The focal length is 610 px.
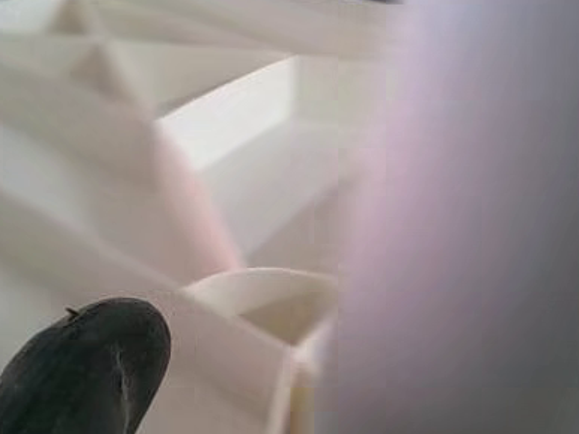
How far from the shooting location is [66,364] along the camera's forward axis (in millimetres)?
72

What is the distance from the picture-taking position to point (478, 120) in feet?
0.250

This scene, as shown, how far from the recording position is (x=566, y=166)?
0.212 feet

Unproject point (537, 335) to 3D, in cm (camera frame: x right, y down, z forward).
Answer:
(2.8, 1.3, 6.7)

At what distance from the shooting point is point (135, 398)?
0.270ft

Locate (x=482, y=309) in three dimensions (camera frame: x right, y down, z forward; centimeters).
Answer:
(2.3, 1.1, 7.1)

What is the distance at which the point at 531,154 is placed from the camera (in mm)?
69

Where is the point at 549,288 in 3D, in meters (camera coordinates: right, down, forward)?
(0.029, 0.008, 0.066)

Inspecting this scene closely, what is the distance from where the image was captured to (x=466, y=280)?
2.88 inches

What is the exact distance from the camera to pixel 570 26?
67 mm

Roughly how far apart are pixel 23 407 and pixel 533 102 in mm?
66

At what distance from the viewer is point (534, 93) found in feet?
0.229

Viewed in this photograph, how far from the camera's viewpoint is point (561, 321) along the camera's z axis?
66mm

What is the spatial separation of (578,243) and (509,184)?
1.1 cm
